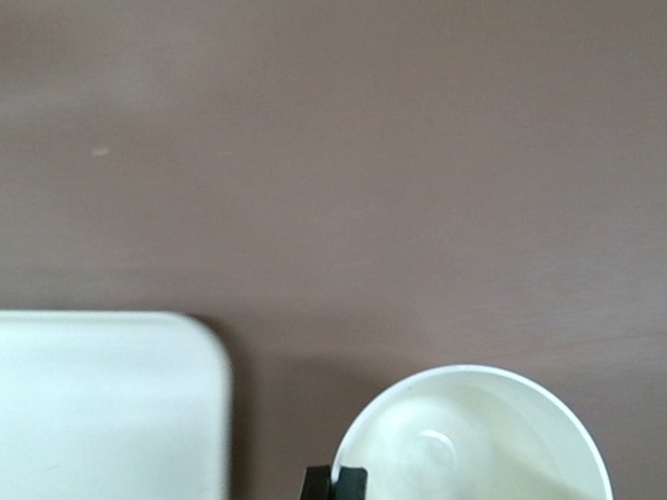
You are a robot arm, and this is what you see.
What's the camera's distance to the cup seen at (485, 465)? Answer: approx. 19.3 cm
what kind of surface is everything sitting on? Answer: A plain brownish, mostly smooth surface, probably a tabletop.
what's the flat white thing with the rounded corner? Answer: looks like a white tray
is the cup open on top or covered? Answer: It's open on top, with the inside visible.
